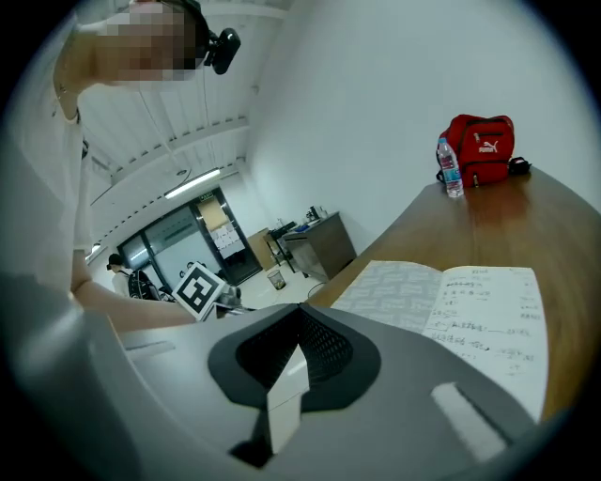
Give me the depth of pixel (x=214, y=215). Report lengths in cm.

349.7 centimetres

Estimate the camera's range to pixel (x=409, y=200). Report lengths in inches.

32.3 inches

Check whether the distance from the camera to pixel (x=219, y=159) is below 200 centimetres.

no

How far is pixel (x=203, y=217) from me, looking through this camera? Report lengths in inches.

132.9 inches

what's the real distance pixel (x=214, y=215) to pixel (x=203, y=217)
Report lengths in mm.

313 millimetres

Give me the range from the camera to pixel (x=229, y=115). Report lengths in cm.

174.8 centimetres

